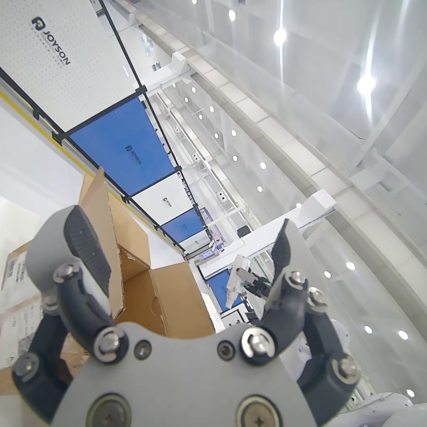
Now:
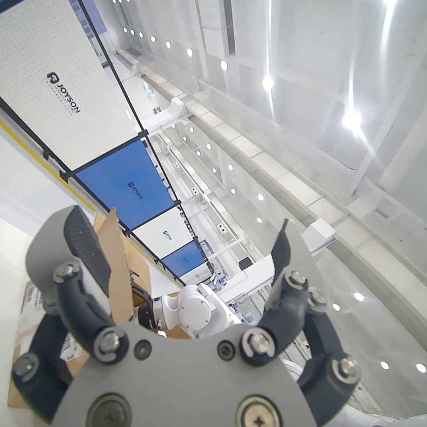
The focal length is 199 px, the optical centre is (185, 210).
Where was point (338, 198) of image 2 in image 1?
[342, 169]
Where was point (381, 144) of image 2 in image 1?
[394, 112]
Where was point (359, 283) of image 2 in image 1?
[352, 253]
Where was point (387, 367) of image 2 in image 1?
[370, 332]
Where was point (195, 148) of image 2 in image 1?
[197, 111]
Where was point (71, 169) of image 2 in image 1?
[64, 130]
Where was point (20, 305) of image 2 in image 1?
[0, 281]
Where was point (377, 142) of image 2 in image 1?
[391, 111]
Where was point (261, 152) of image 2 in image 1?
[267, 117]
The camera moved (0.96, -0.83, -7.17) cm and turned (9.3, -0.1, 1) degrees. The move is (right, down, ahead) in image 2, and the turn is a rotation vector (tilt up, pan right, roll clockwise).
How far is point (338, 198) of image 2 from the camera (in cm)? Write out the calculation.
Match in image 1: (342, 169)
Lens distortion: too large to triangulate
Depth by eye: about 738.3 cm
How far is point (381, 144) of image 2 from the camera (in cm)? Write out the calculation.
Match in image 1: (394, 112)
Lens distortion: too large to triangulate
Depth by eye: about 558.8 cm
